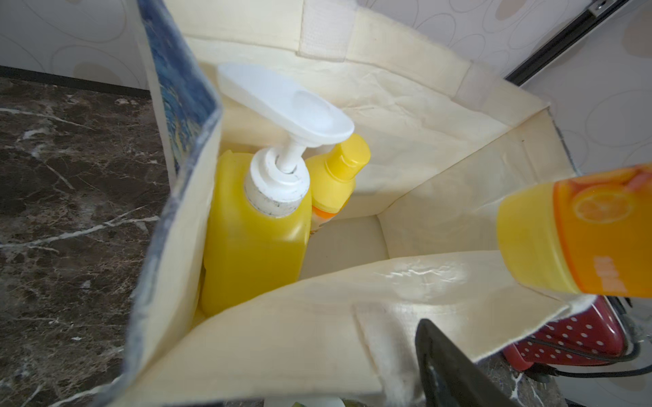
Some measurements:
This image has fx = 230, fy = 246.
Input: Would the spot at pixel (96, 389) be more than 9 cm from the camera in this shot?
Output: Yes
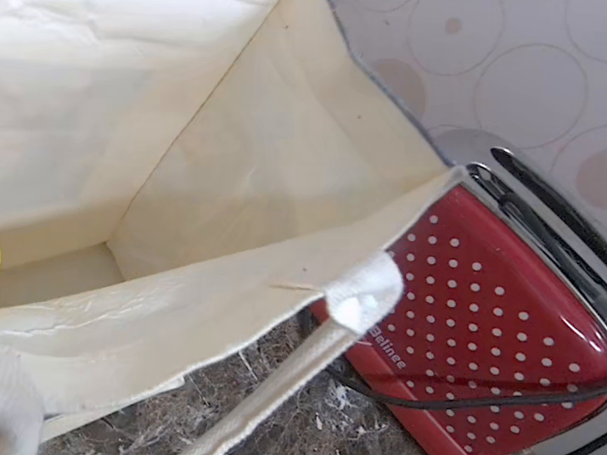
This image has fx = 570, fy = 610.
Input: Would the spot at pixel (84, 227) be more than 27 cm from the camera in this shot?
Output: Yes
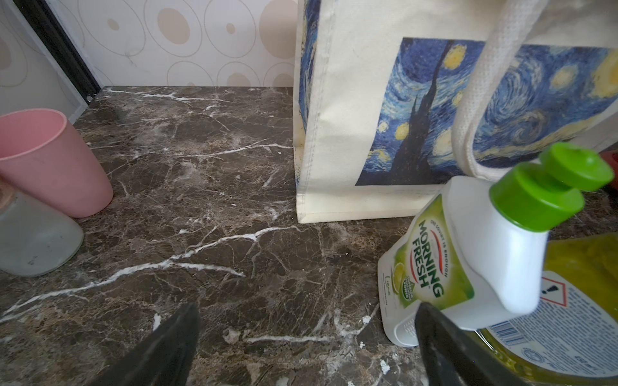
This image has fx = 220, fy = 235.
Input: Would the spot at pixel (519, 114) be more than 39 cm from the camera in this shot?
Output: No
